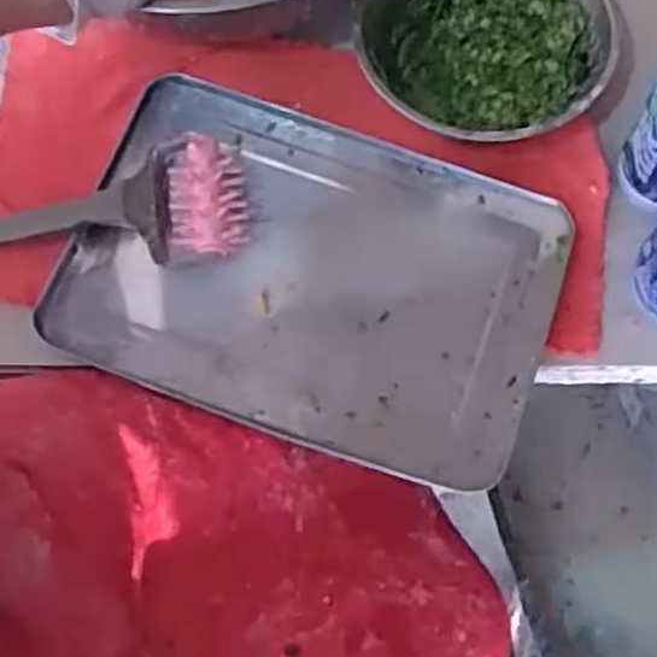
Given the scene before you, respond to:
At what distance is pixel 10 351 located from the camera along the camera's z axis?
0.617 metres

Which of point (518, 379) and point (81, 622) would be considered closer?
point (81, 622)

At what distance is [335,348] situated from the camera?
599 millimetres

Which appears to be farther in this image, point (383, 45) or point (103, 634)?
point (383, 45)

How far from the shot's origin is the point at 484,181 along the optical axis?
635 mm

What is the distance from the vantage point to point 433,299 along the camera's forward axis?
60.7cm

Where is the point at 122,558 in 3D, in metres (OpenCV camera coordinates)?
(-0.125, 0.140, 0.528)

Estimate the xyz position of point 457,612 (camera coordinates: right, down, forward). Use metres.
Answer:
(0.088, 0.193, 0.580)

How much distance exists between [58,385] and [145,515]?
116mm

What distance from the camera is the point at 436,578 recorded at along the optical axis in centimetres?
59.5

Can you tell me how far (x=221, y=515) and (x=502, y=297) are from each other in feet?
0.807

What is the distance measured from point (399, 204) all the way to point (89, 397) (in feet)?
0.855

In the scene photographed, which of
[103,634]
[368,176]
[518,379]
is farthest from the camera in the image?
[368,176]

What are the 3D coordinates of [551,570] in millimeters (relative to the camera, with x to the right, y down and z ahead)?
(216, 234, 824)

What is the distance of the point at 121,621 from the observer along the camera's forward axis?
1.656ft

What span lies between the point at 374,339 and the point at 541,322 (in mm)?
118

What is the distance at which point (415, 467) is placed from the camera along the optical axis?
0.555m

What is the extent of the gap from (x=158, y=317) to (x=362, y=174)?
0.610 ft

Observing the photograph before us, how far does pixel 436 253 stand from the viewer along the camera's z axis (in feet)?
2.034

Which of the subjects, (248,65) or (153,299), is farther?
(248,65)

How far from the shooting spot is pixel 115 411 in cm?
56.5

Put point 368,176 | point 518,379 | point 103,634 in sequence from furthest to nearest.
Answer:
point 368,176
point 518,379
point 103,634

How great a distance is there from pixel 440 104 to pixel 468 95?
0.026m
